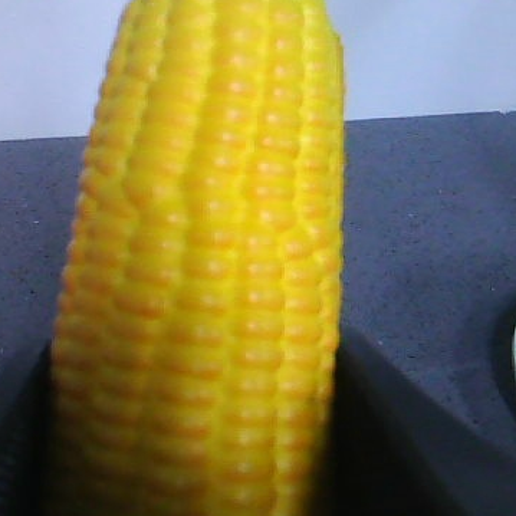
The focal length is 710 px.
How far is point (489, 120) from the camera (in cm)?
77.3
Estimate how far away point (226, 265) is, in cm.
9.7
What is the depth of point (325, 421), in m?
0.105
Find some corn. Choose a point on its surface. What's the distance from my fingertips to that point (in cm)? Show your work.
Where the fingertips would meet: pixel (188, 381), depth ~ 12.0 cm
Corn: pixel (194, 347), depth ~ 9.5 cm
Forward = object depth - fingertip depth = 9.5 - 12.0 = -2.5 cm
Right of the fingertips ~ 0.1 cm
Down from the fingertips ~ -1.1 cm
Total distance = sqrt(forward**2 + right**2 + down**2) = sqrt((-2.5)**2 + 0.1**2 + (-1.1)**2) = 2.7 cm
